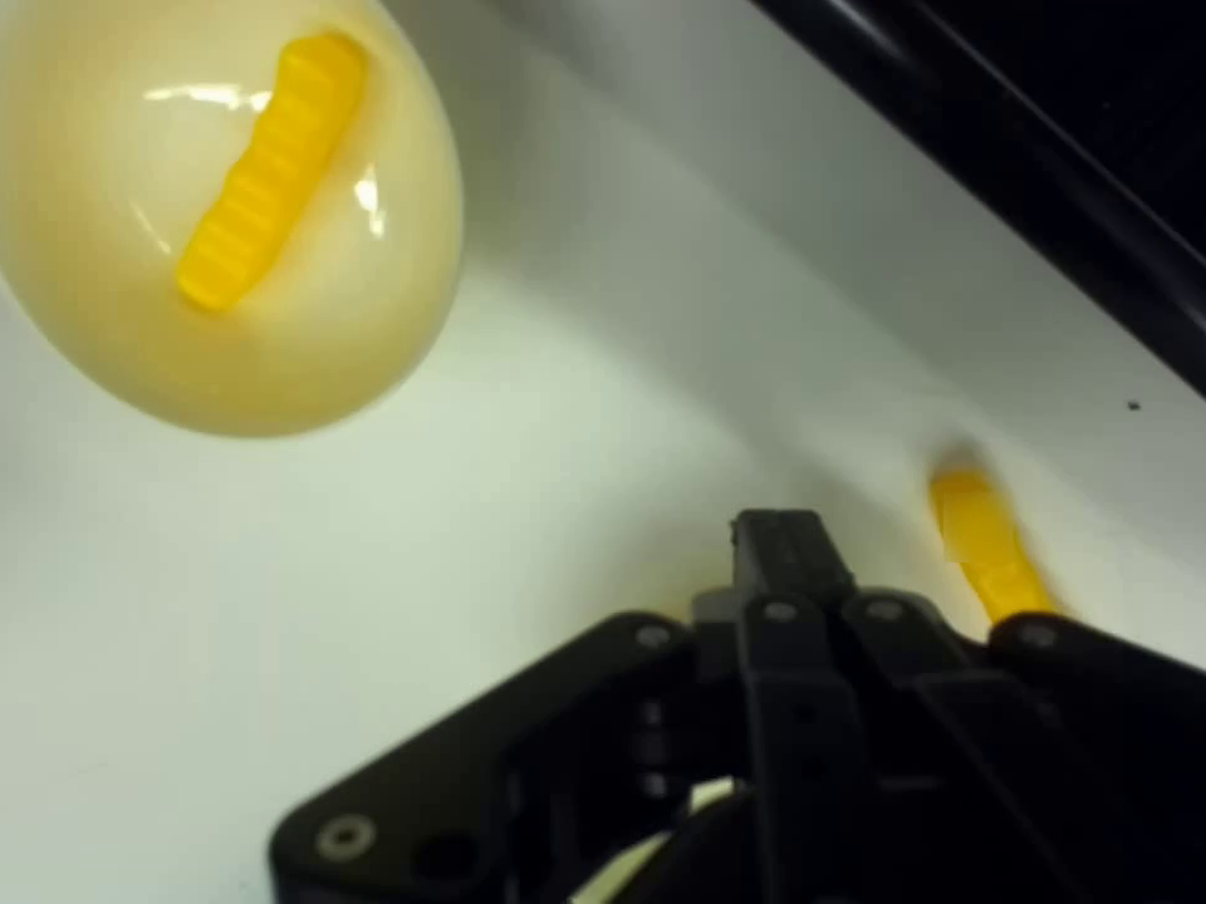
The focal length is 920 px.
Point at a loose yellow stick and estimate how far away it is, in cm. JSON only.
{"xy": [984, 540], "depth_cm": 18.0}
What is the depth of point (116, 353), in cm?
16.1
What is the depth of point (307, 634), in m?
0.219
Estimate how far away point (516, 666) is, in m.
0.216
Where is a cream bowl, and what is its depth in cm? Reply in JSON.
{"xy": [74, 251], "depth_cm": 16.2}
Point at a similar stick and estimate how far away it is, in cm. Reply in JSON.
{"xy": [268, 177], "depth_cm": 16.2}
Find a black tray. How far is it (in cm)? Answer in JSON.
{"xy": [1079, 226], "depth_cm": 13.6}
